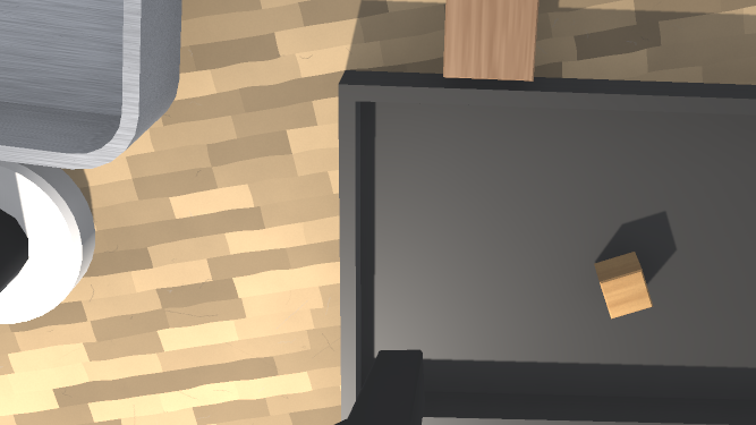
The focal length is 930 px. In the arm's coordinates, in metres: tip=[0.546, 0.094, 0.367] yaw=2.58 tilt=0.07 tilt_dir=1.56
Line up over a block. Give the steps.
Block: pixel (491, 18)
Where the gripper would land: (550, 14)
Offset right in the picture ≈ -0.028 m
Offset up in the picture ≈ 0.003 m
Picture right, in the arm's axes = (cos(yaw), sin(yaw)) = (cos(2.58), sin(2.58)) = (-0.846, 0.533)
Picture up, in the arm's axes = (-sin(yaw), cos(yaw)) = (-0.533, -0.846)
Move = offset right × picture right + offset up × picture up = -0.028 × (-0.846, 0.533) + 0.003 × (-0.533, -0.846) = (0.022, -0.017) m
Goal = tip + move = (0.546, 0.094) + (0.022, -0.017) = (0.568, 0.077) m
Distance to move = √(0.022² + (-0.017)²) = 0.028 m
Lined up before the move (within 0.02 m)? 0.028 ≥ 0.02, so no
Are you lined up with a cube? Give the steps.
Cube: pixel (623, 285)
Where the gripper would land: (550, 14)
Offset right in the picture ≈ 0.033 m
Offset up in the picture ≈ -0.129 m
Picture right, in the arm's axes = (cos(yaw), sin(yaw)) = (cos(2.58), sin(2.58)) = (-0.846, 0.533)
Picture up, in the arm's axes = (-sin(yaw), cos(yaw)) = (-0.533, -0.846)
Move = offset right × picture right + offset up × picture up = 0.033 × (-0.846, 0.533) + (-0.129) × (-0.533, -0.846) = (0.041, 0.127) m
Goal = tip + move = (0.546, 0.094) + (0.041, 0.127) = (0.587, 0.221) m
Distance to move = √(0.041² + 0.127²) = 0.133 m
Lined up (within 0.02 m)? 0.133 ≥ 0.02, so no
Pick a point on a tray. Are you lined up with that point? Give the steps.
Tray: pixel (714, 221)
Where the gripper would land: (550, 14)
Offset right in the picture ≈ 0.081 m
Offset up in the picture ≈ -0.106 m
Picture right, in the arm's axes = (cos(yaw), sin(yaw)) = (cos(2.58), sin(2.58)) = (-0.846, 0.533)
Picture up, in the arm's axes = (-sin(yaw), cos(yaw)) = (-0.533, -0.846)
Move = offset right × picture right + offset up × picture up = 0.081 × (-0.846, 0.533) + (-0.106) × (-0.533, -0.846) = (-0.012, 0.133) m
Goal = tip + move = (0.546, 0.094) + (-0.012, 0.133) = (0.534, 0.227) m
Distance to move = √((-0.012)² + 0.133²) = 0.134 m
Lined up (within 0.02 m)? 0.134 ≥ 0.02, so no
